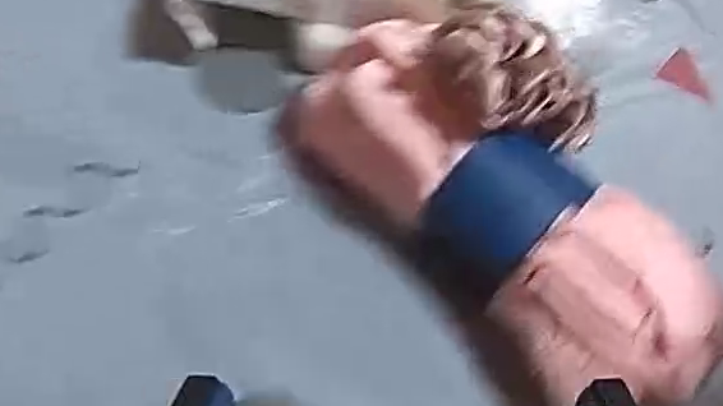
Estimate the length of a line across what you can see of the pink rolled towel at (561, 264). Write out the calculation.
Real span ≈ 12.6 cm
Edges: (350, 46), (688, 396)
Apparent span = √((688 - 350)² + (396 - 46)²) = 487 px
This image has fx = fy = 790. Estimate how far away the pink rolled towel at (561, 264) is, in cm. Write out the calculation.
Distance = focal length × real span / apparent span = 790 × 12.6 / 487 = 20.4 cm
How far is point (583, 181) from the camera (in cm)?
19.9
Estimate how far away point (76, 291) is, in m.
0.18
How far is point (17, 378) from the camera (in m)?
0.16
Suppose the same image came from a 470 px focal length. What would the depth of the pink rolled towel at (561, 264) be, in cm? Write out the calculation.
Distance = focal length × real span / apparent span = 470 × 12.6 / 487 = 12.2 cm
